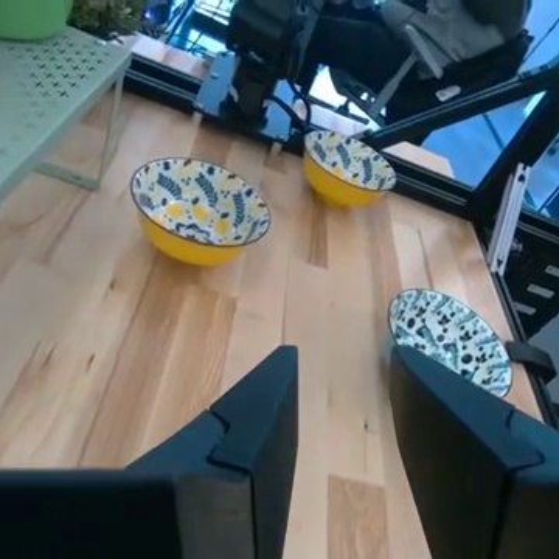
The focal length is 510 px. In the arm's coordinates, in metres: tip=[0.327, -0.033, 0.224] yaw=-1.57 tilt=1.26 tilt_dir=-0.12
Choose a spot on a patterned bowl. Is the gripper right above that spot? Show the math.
Patterned bowl: pixel (438, 326)
Going straight down, the gripper lands: below the picture
Offset right in the picture ≈ 0.195 m
Offset up in the picture ≈ 0.274 m
Picture right, in the arm's axes = (cos(yaw), sin(yaw)) = (cos(-1.57), sin(-1.57)) = (0.001, -1.000)
Picture up, in the arm's axes = (-sin(yaw), cos(yaw)) = (1.000, 0.001)
Move = offset right · picture right + offset up · picture up = 0.195 · (0.001, -1.000) + 0.274 · (1.000, 0.001) = (0.274, -0.195) m
Target = tip + move = (0.327, -0.033) + (0.274, -0.195) = (0.601, -0.228) m
Distance to move = √(0.274² + (-0.195)²) = 0.336 m
Lined up (within 0.02 m)? 0.336 ≥ 0.02, so no
